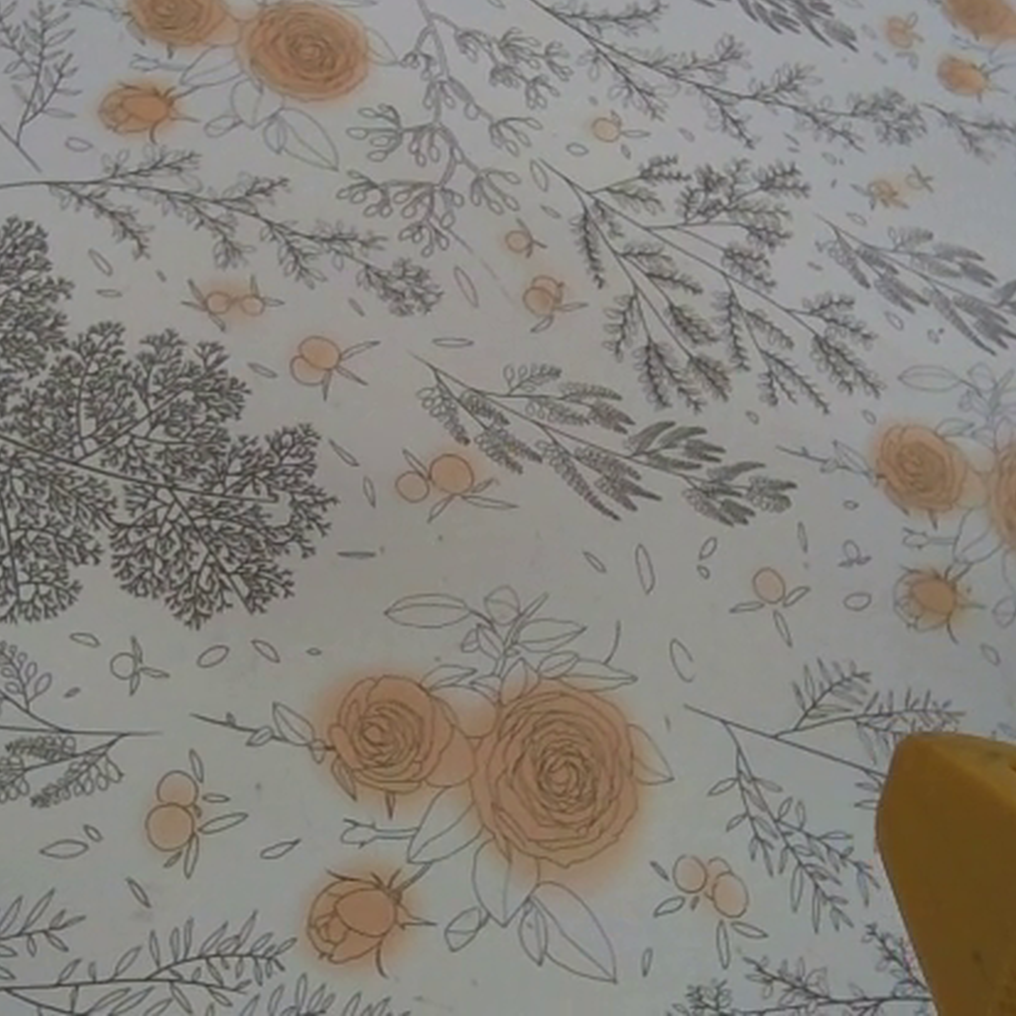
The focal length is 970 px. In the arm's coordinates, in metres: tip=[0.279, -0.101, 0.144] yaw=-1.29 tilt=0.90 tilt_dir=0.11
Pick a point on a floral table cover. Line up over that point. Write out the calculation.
Floral table cover: at (411, 366)
Spot straight below the gripper: (291, 839)
Error right in the picture ≈ 0.028 m
Error up in the picture ≈ 0.119 m
Picture right, in the arm's axes = (cos(yaw), sin(yaw)) = (cos(-1.29), sin(-1.29)) = (0.277, -0.961)
Picture up, in the arm's axes = (-sin(yaw), cos(yaw)) = (0.961, 0.277)
Move = error right × picture right + error up × picture up = 0.028 × (0.277, -0.961) + 0.119 × (0.961, 0.277) = (0.122, 0.006) m
Goal = tip + move = (0.279, -0.101) + (0.122, 0.006) = (0.401, -0.095) m
Length of the move = √(0.122² + 0.006²) = 0.122 m
Lined up before the move (within 0.02 m)? 0.122 ≥ 0.02, so no
